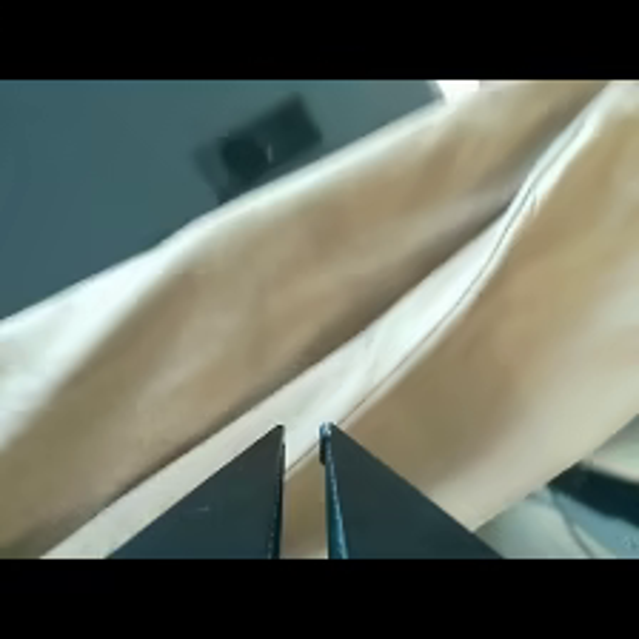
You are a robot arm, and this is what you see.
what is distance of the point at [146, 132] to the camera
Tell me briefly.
Depth: 0.231 meters.
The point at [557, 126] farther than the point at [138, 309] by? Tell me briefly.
The point at [557, 126] sits 0.053 meters further back.
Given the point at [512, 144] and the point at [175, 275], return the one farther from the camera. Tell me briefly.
The point at [512, 144].
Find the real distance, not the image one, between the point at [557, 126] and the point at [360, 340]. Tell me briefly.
Just about 0.120 meters.
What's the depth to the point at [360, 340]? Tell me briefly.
0.240 meters or so.
